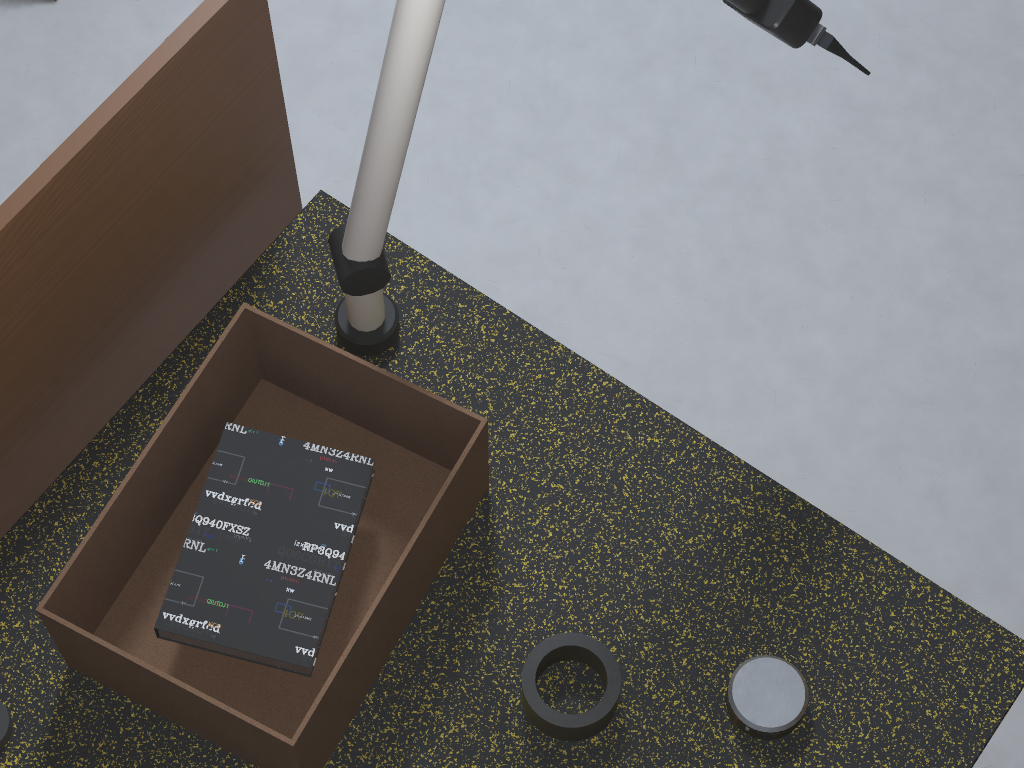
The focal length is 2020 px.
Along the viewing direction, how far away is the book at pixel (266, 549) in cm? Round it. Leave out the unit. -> 213
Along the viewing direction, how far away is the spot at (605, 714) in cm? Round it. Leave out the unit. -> 211
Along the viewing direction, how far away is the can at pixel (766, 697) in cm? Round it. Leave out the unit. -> 213
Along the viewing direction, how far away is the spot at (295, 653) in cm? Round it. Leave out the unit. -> 208
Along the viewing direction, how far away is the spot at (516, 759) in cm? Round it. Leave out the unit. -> 213
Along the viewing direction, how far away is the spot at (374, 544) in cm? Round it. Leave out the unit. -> 224
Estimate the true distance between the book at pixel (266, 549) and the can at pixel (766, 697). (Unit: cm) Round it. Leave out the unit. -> 55
